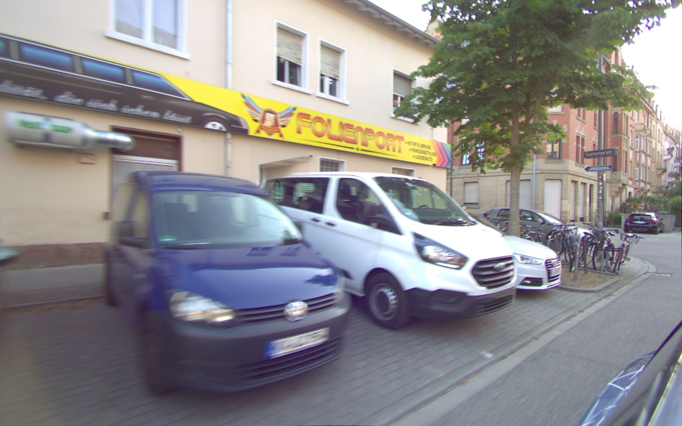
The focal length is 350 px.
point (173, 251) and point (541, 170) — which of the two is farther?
point (541, 170)

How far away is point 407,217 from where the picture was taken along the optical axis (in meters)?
4.35

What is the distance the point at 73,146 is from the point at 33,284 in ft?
8.14

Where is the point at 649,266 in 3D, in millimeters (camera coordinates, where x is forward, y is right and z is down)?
(9851, 8736, 1536)

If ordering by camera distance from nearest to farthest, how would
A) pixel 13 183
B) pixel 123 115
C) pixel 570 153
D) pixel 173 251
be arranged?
pixel 173 251 < pixel 13 183 < pixel 123 115 < pixel 570 153

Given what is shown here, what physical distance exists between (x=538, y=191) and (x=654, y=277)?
21.5m

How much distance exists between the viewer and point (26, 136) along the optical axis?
19.8 ft

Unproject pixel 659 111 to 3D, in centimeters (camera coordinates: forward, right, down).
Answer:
(5068, 4647, -1345)

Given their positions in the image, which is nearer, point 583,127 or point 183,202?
point 183,202

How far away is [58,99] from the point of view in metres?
6.53

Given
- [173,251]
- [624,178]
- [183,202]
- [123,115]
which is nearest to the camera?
[173,251]

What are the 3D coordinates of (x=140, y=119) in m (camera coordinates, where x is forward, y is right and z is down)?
(7.60, -4.22, -1.85)

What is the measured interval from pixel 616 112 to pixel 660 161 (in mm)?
28767

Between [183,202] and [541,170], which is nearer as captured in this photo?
[183,202]

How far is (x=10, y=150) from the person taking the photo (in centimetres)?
624

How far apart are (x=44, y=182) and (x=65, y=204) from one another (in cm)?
51

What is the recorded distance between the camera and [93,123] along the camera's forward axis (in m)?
7.06

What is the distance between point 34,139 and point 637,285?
11848 millimetres

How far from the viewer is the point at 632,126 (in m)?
40.6

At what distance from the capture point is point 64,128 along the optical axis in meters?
6.32

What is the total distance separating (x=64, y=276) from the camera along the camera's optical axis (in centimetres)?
596

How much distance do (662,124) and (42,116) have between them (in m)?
74.0

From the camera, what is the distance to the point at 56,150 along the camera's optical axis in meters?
6.68
